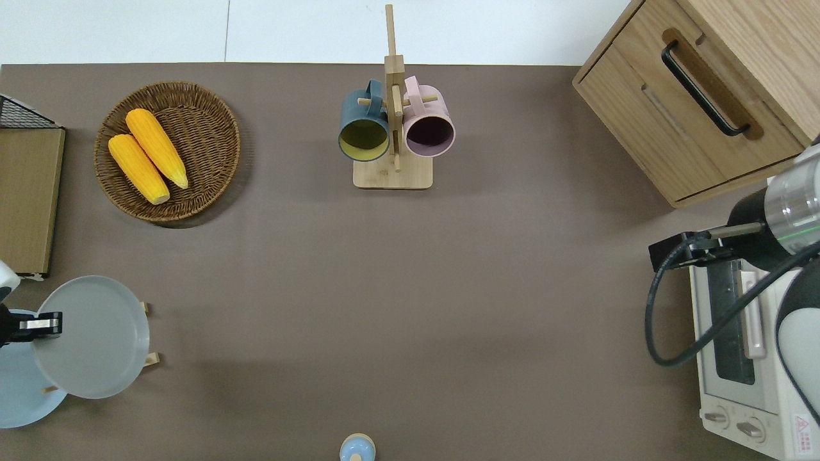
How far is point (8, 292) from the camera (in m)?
0.459
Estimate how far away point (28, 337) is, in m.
0.560
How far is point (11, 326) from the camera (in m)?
0.506
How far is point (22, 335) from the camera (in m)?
0.528
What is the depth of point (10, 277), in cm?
45.3
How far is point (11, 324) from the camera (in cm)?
50.7
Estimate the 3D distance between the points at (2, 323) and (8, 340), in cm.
4.8
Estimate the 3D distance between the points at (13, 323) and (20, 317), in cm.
1.2
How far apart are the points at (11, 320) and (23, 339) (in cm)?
5.9
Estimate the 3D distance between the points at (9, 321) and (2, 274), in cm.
9.0
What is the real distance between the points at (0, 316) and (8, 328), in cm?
1.8
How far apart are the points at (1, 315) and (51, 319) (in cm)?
5.4
